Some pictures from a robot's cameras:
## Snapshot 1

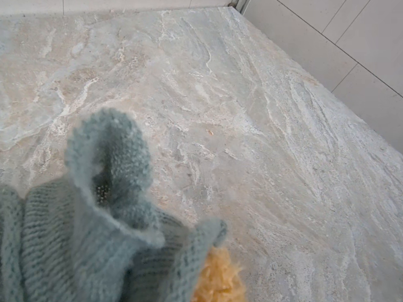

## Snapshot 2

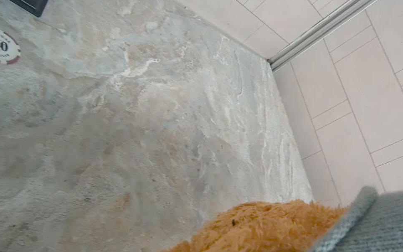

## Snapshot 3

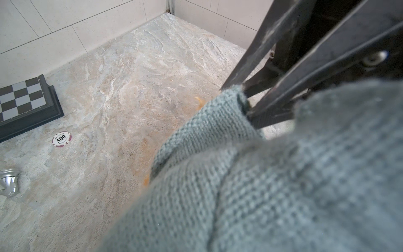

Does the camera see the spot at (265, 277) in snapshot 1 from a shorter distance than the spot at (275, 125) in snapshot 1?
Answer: Yep
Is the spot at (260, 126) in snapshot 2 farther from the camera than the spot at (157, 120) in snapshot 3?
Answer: Yep
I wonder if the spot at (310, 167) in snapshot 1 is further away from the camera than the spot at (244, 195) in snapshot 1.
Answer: Yep
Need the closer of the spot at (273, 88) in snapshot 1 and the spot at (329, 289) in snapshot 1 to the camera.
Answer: spot at (329, 289) in snapshot 1
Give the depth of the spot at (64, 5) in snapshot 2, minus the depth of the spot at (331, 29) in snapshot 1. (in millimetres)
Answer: -230
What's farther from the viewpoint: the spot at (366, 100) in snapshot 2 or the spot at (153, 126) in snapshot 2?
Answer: spot at (366, 100) in snapshot 2
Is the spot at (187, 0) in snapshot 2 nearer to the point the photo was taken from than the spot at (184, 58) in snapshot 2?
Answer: Nope
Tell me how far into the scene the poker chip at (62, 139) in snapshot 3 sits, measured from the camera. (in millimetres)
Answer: 343
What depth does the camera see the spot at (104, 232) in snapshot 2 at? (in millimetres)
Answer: 329
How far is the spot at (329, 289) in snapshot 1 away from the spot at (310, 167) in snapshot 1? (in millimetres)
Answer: 175
